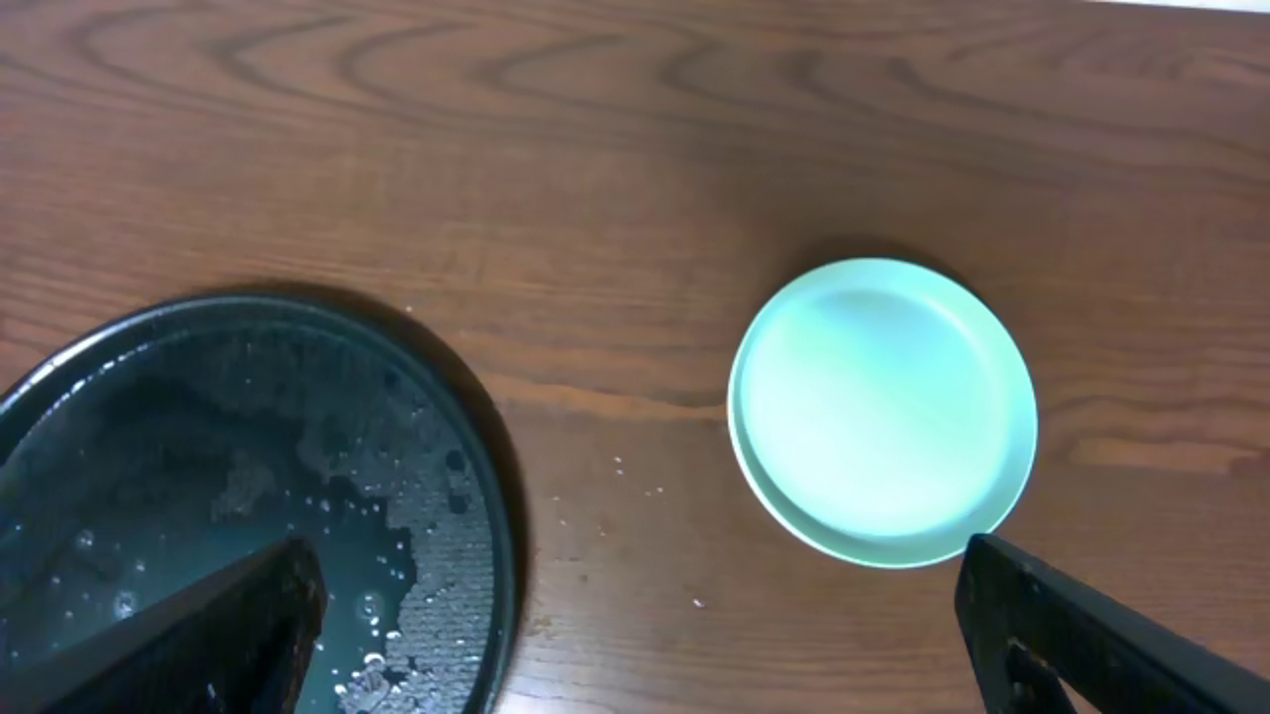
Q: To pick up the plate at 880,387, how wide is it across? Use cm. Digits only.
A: 19.3
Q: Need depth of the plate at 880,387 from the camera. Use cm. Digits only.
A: 41.0
